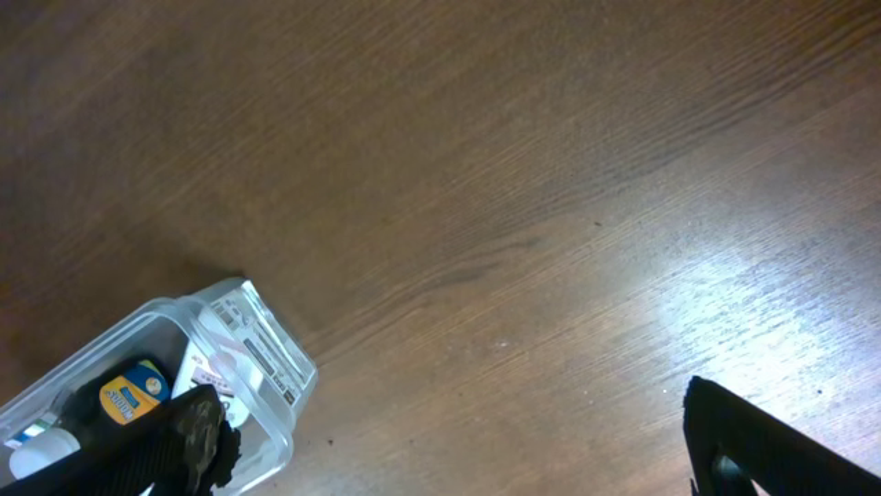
- Estimate how far the container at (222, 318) sits to the left or right of the gripper tips. Measure in m. Just the number. Use signs: + is left.
= 0.146
- if the hand moves 0.3 m straight ahead, does it still fall short of the container
= No
